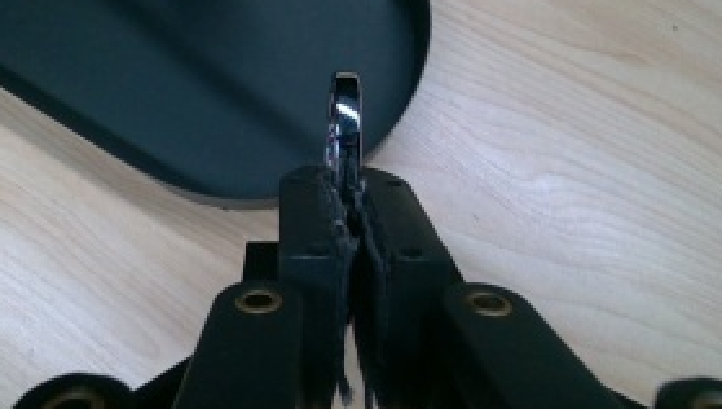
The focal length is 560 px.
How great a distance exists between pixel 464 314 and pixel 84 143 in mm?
220

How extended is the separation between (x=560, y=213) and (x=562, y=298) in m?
0.037

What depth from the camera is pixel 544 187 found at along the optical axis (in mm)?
260

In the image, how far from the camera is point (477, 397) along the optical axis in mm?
65

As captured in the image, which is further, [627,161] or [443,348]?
[627,161]

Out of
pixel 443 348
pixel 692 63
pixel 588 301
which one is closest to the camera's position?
pixel 443 348

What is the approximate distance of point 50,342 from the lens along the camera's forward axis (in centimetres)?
22.5

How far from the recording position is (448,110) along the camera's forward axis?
0.856 ft

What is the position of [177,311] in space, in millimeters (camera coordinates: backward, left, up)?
(-233, 78, -46)

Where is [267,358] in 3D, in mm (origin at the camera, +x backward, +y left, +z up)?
(-62, 10, -17)

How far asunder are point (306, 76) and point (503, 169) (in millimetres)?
97

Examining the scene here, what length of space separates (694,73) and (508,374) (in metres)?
0.265

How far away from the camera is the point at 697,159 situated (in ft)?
0.885

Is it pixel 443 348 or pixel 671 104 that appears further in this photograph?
pixel 671 104

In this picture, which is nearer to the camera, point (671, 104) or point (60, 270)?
point (60, 270)

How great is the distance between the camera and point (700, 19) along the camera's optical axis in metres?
0.281

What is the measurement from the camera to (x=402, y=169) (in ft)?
0.834

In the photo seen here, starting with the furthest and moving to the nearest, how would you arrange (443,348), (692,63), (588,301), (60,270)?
(692,63) > (588,301) > (60,270) > (443,348)

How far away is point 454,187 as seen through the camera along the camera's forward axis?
255 mm

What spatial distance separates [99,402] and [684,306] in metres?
0.261

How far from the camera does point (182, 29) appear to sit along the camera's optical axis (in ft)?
0.825

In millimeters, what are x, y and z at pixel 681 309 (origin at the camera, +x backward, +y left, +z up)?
(-258, -136, -45)

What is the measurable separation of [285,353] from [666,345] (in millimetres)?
238
